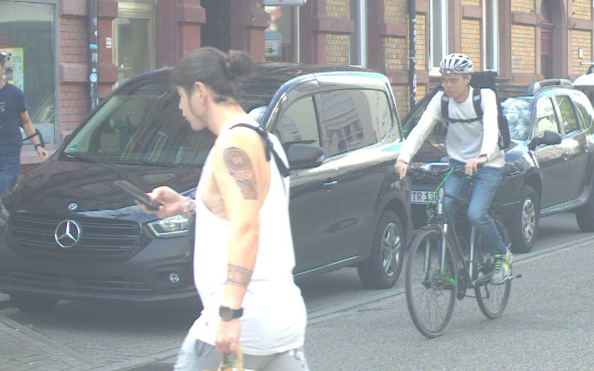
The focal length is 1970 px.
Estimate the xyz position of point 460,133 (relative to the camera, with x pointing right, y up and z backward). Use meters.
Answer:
(1.11, 0.35, -13.34)

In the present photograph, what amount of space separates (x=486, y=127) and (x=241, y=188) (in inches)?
300

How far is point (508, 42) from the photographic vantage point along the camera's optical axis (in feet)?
110

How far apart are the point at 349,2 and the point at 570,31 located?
10.7 metres

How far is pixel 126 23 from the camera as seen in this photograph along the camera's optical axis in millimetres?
21233

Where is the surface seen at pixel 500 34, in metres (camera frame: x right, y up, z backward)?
(3.38, 2.50, -32.68)

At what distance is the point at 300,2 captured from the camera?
2424 centimetres

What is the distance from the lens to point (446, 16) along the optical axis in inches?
1206

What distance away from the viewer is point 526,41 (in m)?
33.7

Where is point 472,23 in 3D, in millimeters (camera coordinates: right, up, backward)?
(2796, 2572, -31312)

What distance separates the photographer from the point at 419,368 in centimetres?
1142

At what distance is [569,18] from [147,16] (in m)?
16.1

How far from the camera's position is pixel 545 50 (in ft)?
113

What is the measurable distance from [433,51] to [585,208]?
9.33 metres

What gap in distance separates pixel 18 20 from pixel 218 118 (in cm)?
1380

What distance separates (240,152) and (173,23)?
17.0 m

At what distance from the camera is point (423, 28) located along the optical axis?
29.2 metres

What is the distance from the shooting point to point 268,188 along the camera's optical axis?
5.81 meters
